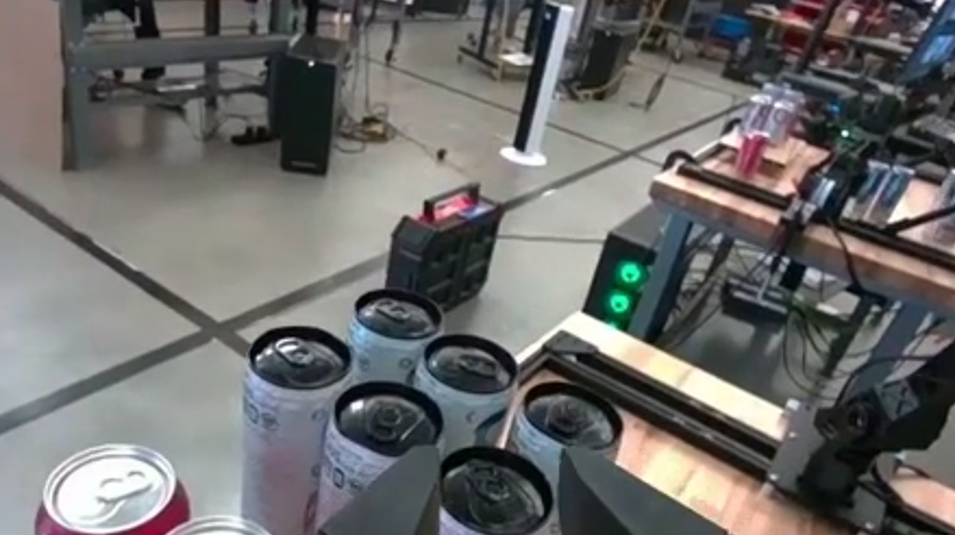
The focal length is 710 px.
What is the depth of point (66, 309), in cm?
229.9
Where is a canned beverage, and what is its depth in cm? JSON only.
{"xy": [492, 490], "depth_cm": 31.0}
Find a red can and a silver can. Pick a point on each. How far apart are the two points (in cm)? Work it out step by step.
Red can: at (116, 503), depth ≈ 30.5 cm
Silver can: at (468, 372), depth ≈ 38.2 cm
Gap across the image ≈ 16.6 cm
Depth gap = 38.2 - 30.5 = 7.7 cm
Distance = √(gap across the image² + depth gap²) = √(16.6² + 7.7²) = 18.3 cm
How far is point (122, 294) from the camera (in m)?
2.429
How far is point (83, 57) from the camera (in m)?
2.833
